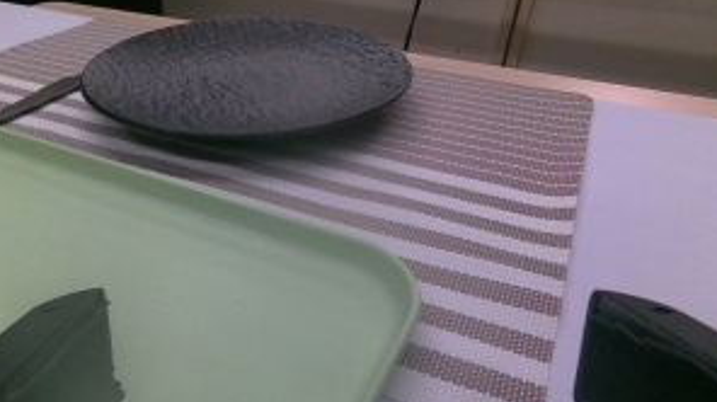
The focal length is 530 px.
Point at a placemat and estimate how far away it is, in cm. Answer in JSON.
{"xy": [444, 180], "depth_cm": 26.6}
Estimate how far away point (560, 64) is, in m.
1.226
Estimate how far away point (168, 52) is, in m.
0.377
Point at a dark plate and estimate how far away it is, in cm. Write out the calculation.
Pixel: (243, 76)
Edge pixels: (83, 78), (410, 78)
Size in the image = 410 - 83 = 327 px
Physical size ≈ 20.0 cm
Depth = focal length * physical size / size in the image = 530 * 20.0 / 327 = 32.4 cm
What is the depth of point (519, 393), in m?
0.168
